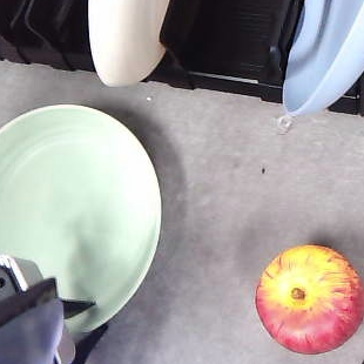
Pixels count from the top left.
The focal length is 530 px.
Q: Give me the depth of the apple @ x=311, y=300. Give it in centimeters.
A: About 33.3 cm.
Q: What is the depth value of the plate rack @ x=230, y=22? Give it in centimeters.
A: About 46.7 cm.
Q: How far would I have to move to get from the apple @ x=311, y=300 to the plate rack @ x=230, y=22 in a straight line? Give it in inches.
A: About 10.3 in.
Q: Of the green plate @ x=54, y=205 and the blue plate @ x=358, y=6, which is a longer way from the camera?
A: The green plate.
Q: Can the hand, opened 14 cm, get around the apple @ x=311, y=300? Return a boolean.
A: True
